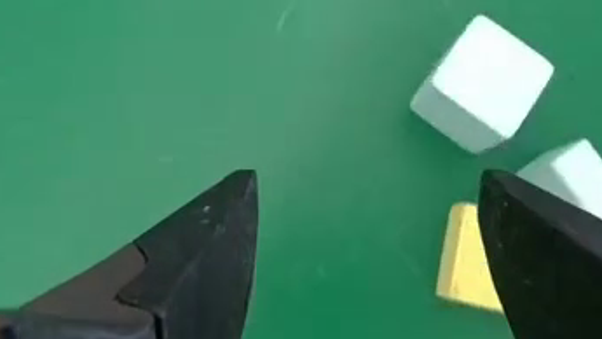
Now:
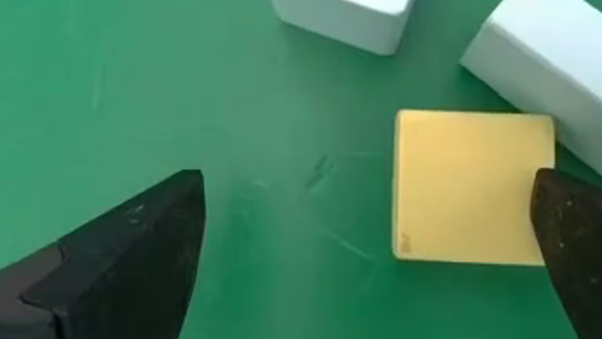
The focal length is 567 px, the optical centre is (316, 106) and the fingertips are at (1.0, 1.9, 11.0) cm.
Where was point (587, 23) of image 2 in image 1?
out of view
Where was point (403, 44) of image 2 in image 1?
[488, 151]
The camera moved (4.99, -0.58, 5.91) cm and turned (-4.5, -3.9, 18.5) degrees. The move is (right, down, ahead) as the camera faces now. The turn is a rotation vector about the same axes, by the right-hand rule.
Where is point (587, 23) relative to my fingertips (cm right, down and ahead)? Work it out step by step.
Match in image 1: out of view, so can't triangulate
Estimated depth ≈ 10.3 cm
Right of the camera = (x − centre x) × depth / focal length = (587 − 316) × 10.3 / 567 = 4.9 cm
Down from the camera = (y − centre y) × depth / focal length = (23 − 106) × 10.3 / 567 = -1.5 cm
Offset = (right, down, depth) − fingertips = (4.9, -1.5, 10.3) − (1.0, 1.9, 11.0) = (3.9, -3.4, -0.7) cm
If I closed now, would that point be between the fingertips? no
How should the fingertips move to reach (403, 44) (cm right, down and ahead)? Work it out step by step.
Match in image 1: (488, 151)
Lens distortion: small
Corrected for the turn = (488, 151) rotated by (4.5, 3.9, -18.5) degrees = (529, 43)
Parallax in x = 529 − 403 = 126 px
Pixels from centre = 529 − 316 = 213 px
Depth = (focal length × move right − pixels from centre × move ahead) / parallax = (567 × 4.99 − 213 × 5.91) / 126 = (2829.33 − 1258.83) / 126 = 1570.5 / 126 = 12.5 cm
Right of the camera = (x − centre x) × depth / focal length = (403 − 316) × 12.5 / 567 = 1.9 cm
Down from the camera = (y − centre y) × depth / focal length = (44 − 106) × 12.5 / 567 = -1.4 cm
Offset = (right, down, depth) − fingertips = (1.9, -1.4, 12.5) − (1.0, 1.9, 11.0) = (0.9, -3.3, 1.5) cm
If I closed now, would that point be between the fingertips? no
